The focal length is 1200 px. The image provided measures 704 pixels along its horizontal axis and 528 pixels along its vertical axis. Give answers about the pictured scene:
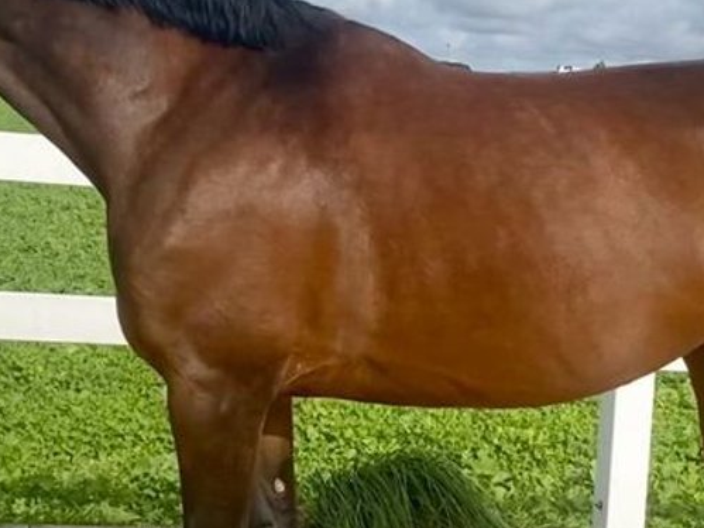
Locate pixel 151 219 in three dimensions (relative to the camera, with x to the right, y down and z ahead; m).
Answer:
(-0.50, -0.11, 3.01)

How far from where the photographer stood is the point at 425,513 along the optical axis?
466cm

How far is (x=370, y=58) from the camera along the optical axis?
10.7 ft

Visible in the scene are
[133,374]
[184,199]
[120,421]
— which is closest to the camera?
[184,199]

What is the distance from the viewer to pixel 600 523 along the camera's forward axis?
15.6 ft

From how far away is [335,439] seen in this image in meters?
6.89

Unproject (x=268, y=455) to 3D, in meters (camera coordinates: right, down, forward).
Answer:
(-0.24, 0.55, 3.49)

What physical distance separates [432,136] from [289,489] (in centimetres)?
117

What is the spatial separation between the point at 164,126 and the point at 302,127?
1.17 ft

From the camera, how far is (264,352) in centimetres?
301

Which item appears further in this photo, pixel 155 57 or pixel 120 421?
pixel 120 421

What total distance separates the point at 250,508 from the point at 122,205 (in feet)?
3.13

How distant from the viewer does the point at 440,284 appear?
3063 mm

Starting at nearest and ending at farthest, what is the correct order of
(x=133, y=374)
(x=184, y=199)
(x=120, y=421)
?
1. (x=184, y=199)
2. (x=120, y=421)
3. (x=133, y=374)

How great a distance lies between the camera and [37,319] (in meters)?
4.47

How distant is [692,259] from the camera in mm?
3140

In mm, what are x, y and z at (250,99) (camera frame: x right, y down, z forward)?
(-264, -427, 3106)

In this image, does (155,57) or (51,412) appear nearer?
(155,57)

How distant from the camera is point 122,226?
3.05m

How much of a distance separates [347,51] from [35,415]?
15.2 feet

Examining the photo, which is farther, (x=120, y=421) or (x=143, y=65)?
(x=120, y=421)

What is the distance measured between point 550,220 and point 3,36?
1.49 metres

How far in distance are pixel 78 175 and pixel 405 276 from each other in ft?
6.49
